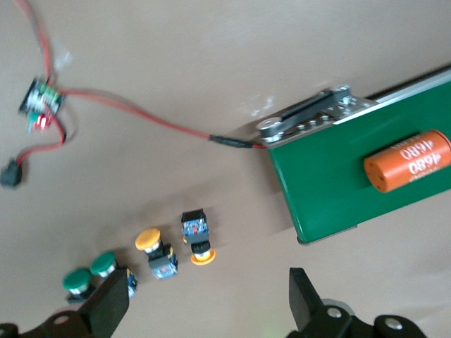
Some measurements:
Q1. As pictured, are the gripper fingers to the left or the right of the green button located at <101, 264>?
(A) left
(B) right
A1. (B) right

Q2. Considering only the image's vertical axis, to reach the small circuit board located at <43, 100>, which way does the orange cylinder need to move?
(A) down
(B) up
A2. (B) up

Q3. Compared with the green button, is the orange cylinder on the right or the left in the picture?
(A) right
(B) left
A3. (A) right

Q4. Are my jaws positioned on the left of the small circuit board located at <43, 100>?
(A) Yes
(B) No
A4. (B) No

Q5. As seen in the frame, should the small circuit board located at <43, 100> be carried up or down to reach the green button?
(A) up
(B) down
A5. (B) down

